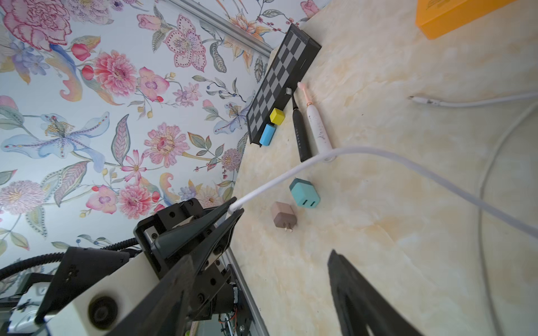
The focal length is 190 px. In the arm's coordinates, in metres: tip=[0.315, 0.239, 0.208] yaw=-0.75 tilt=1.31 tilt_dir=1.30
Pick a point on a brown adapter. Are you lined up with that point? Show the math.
Brown adapter: at (283, 218)
Spot straight below the gripper: (445, 280)
Gap right in the image ≈ -0.204 m
Gap up in the image ≈ 0.101 m
Image right, in the arm's axes = (cos(yaw), sin(yaw)) = (cos(-0.75), sin(-0.75)) = (0.732, -0.682)
Image up, in the arm's axes = (-sin(yaw), cos(yaw)) = (0.682, 0.732)
Move = gap right × image right + gap up × image up = -0.204 × (0.732, -0.682) + 0.101 × (0.682, 0.732) = (-0.080, 0.213) m
Target = tip + move = (0.315, 0.239) + (-0.080, 0.213) = (0.235, 0.452) m
Length of the move = √((-0.080)² + 0.213²) = 0.228 m
Lined up (within 0.02 m)? 0.228 ≥ 0.02, so no
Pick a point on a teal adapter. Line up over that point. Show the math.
Teal adapter: at (304, 193)
Spot straight below the gripper: (445, 280)
Gap right in the image ≈ -0.135 m
Gap up in the image ≈ 0.123 m
Image right, in the arm's axes = (cos(yaw), sin(yaw)) = (cos(-0.75), sin(-0.75)) = (0.732, -0.682)
Image up, in the arm's axes = (-sin(yaw), cos(yaw)) = (0.682, 0.732)
Move = gap right × image right + gap up × image up = -0.135 × (0.732, -0.682) + 0.123 × (0.682, 0.732) = (-0.015, 0.182) m
Target = tip + move = (0.315, 0.239) + (-0.015, 0.182) = (0.300, 0.421) m
Length of the move = √((-0.015)² + 0.182²) = 0.183 m
Lined up already (within 0.02 m)? 0.183 ≥ 0.02, so no
